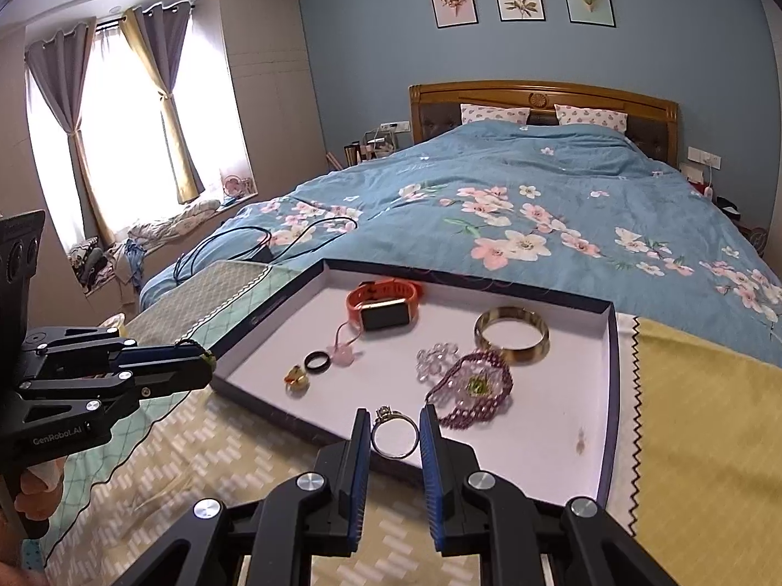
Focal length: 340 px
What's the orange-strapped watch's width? Side to side, the width of the orange-strapped watch is about 63 mm.
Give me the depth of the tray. From the look of it, the tray is 187 mm from the camera.
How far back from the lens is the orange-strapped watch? From the look of it, the orange-strapped watch is 285 mm from the camera.
